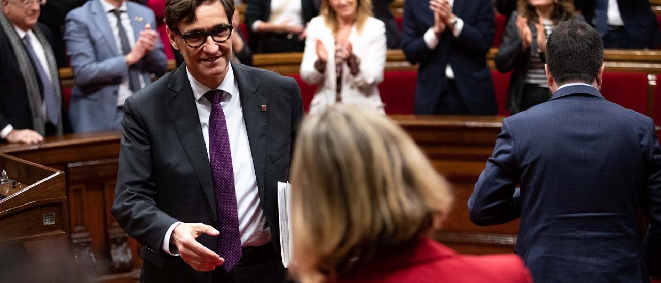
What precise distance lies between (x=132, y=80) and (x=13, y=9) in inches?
28.0

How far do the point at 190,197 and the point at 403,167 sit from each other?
3.42ft

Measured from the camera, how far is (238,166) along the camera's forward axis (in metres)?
2.20

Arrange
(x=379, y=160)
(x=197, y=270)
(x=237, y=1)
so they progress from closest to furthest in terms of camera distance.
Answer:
(x=379, y=160), (x=197, y=270), (x=237, y=1)

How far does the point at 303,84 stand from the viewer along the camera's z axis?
5.08 m

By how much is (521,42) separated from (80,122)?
2.43 m

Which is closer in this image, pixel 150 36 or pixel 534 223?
pixel 534 223

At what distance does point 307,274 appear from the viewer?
4.32 feet

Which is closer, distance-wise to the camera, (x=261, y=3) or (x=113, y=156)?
(x=113, y=156)

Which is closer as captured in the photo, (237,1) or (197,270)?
(197,270)

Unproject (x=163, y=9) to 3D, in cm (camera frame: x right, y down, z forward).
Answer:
(-111, -88, 525)

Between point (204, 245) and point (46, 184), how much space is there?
80 centimetres

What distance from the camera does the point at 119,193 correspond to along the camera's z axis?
2141mm

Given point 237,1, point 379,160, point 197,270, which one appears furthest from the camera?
point 237,1

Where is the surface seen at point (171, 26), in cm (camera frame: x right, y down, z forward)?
(-44, -32, 222)

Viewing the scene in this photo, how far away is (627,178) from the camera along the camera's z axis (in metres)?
2.22

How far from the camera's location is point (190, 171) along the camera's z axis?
2.14m

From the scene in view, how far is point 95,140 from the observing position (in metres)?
3.86

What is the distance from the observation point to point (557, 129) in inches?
88.6

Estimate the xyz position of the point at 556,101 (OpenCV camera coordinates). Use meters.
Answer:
(0.66, -0.12, 2.31)

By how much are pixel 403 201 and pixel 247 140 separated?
3.52ft

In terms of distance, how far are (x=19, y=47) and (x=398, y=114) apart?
2.28m

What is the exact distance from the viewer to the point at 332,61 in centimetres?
434
